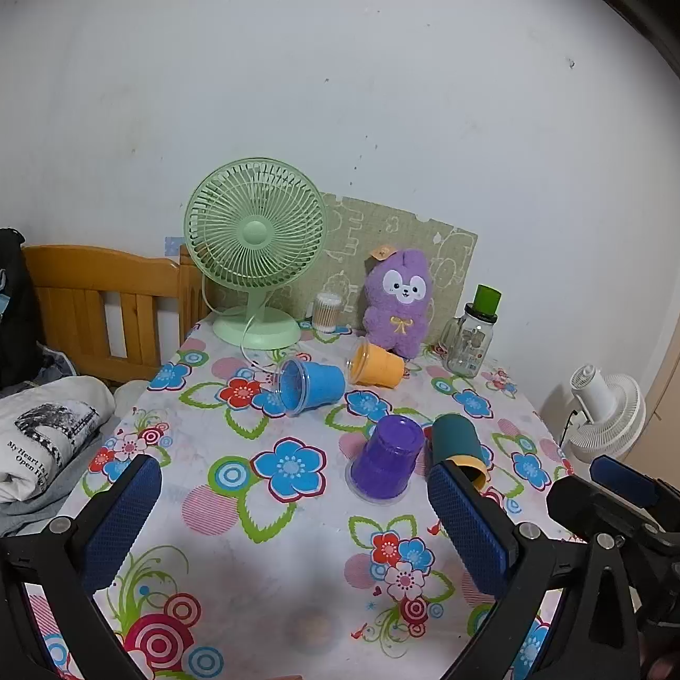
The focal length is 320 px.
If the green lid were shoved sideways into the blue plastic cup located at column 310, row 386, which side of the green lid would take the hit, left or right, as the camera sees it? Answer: Left
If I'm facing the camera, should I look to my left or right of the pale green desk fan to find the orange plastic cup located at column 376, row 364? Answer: Left
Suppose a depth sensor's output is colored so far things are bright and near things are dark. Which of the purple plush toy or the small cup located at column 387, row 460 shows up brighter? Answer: The purple plush toy
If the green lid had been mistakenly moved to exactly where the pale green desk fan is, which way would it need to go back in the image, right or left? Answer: Right
